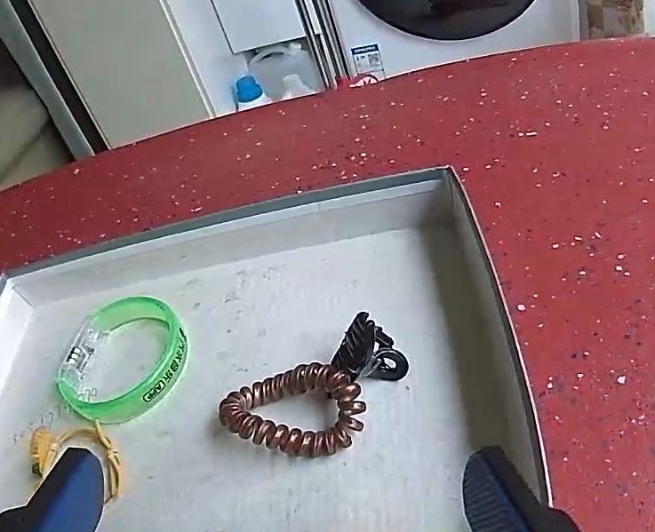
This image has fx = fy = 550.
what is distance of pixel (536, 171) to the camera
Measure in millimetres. I'd say 314 mm.
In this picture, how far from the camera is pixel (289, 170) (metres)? Pixel (289, 170) sits about 0.374 m away.
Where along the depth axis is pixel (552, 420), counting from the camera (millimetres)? Approximately 204 mm.
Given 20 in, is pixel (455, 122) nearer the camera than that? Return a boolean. True
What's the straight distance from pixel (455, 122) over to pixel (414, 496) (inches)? I'd say 10.4 in.
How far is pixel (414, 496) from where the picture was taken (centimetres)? Approximately 19.3 cm.
